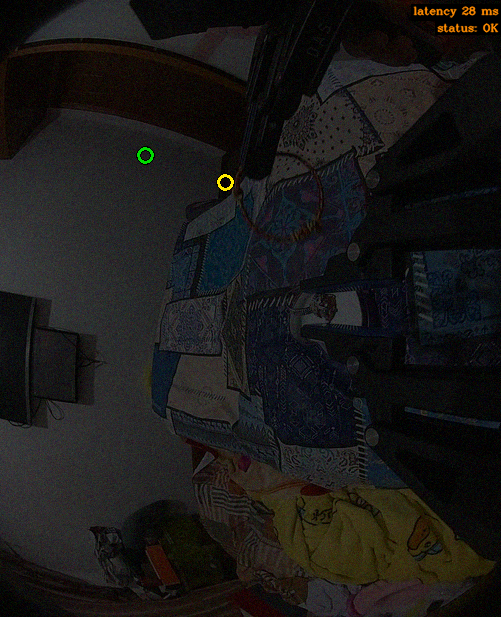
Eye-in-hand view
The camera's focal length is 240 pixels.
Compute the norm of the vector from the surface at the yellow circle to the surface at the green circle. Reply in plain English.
The actual distance between the surface at the yellow circle and the surface at the green circle is close to 797 mm.
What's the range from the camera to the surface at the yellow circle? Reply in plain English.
The surface at the yellow circle lies at roughly 2014 mm from the camera.
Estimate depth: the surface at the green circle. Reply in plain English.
From where the picture was taken, the surface at the green circle is about 1570 mm away.
